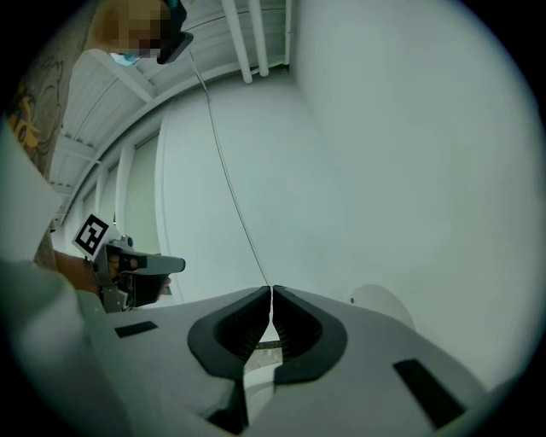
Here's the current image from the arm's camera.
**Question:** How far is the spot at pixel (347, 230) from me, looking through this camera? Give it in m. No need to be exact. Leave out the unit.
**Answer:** 0.87

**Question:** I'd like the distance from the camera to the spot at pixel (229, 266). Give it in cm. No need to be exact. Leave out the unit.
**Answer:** 90

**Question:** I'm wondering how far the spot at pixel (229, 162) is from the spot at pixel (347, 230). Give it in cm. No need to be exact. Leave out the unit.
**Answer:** 106

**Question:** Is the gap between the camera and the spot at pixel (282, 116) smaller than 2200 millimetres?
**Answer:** Yes

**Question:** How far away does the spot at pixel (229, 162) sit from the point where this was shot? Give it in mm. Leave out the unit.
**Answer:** 962

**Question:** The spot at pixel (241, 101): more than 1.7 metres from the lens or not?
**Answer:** No

